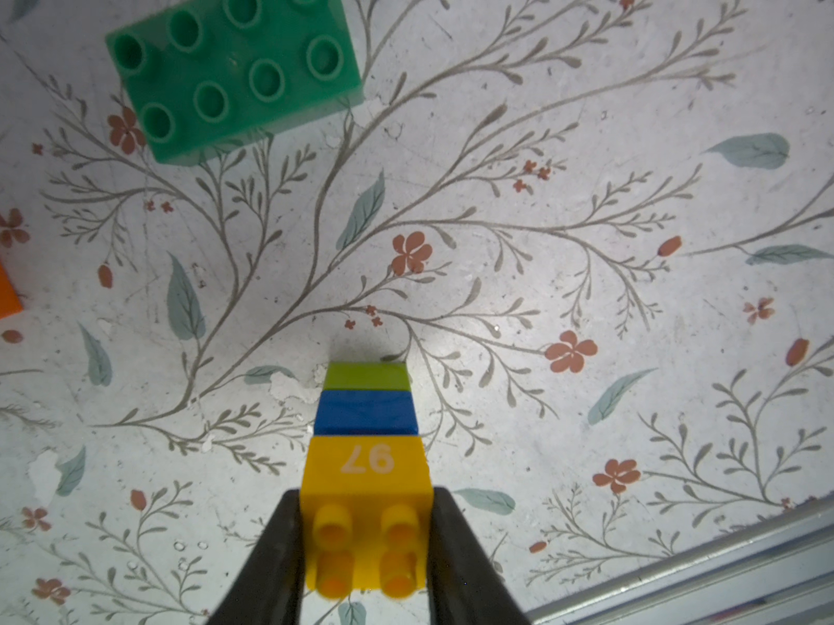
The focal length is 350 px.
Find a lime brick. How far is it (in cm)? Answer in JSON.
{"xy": [366, 376], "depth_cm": 13.0}
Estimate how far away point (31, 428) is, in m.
0.150
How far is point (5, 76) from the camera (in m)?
0.110
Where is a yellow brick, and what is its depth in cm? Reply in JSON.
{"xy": [364, 469], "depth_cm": 8.5}
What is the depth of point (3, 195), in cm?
12.1
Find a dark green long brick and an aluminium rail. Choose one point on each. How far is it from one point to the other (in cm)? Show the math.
Dark green long brick: at (233, 75), depth: about 8.8 cm
Aluminium rail: at (765, 567), depth: about 16.4 cm
Gap across the image: about 27.6 cm
Depth gap = 16.4 - 8.8 = 7.6 cm
Total distance = sqrt(gap across the image^2 + depth gap^2) = sqrt(27.6^2 + 7.6^2) = 28.6 cm
